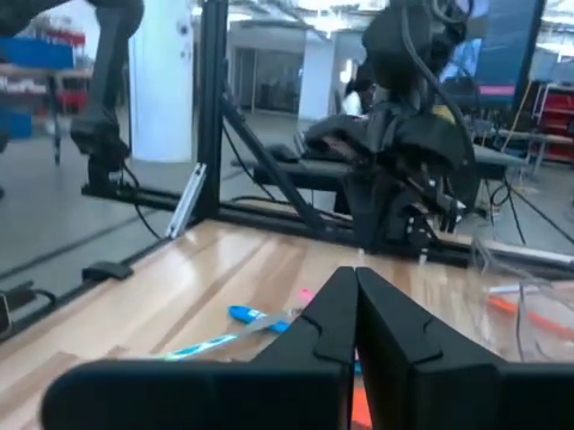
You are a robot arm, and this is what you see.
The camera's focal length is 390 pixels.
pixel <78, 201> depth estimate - 314 centimeters
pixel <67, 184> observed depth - 351 centimeters
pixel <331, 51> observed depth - 478 centimeters
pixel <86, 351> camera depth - 39 centimeters
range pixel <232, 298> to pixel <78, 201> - 306 centimeters
